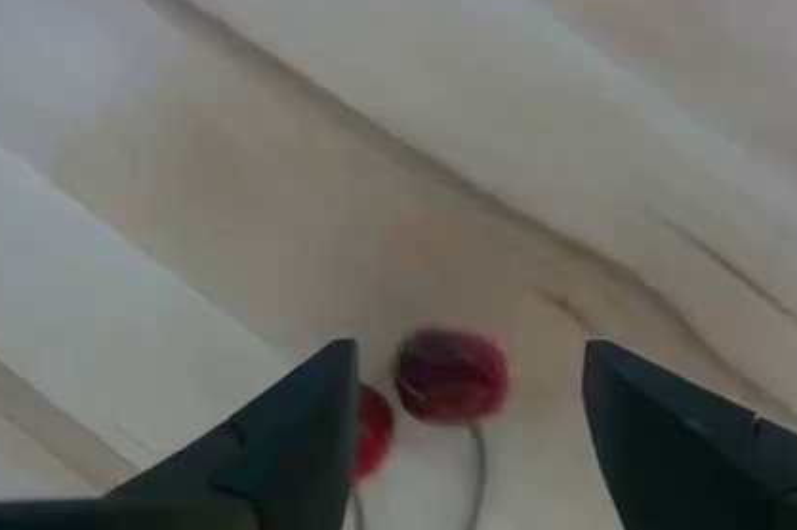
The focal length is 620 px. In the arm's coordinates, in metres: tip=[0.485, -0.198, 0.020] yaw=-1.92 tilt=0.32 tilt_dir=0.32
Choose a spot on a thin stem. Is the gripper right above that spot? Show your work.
Thin stem: pixel (475, 428)
Where the gripper would land: (498, 341)
Gap right in the picture ≈ -0.005 m
Gap up in the picture ≈ -0.019 m
Picture right, in the arm's axes = (cos(yaw), sin(yaw)) = (cos(-1.92), sin(-1.92)) = (-0.342, -0.940)
Picture up, in the arm's axes = (-sin(yaw), cos(yaw)) = (0.940, -0.342)
Move = gap right * picture right + gap up * picture up = -0.005 * (-0.342, -0.940) + (-0.019) * (0.940, -0.342) = (-0.016, 0.011) m
New position = tip + move = (0.485, -0.198) + (-0.016, 0.011) = (0.469, -0.187) m
Length of the move = sqrt((-0.016)^2 + 0.011^2) = 0.019 m
Lined up (within 0.02 m)? 0.019 < 0.02, so yes
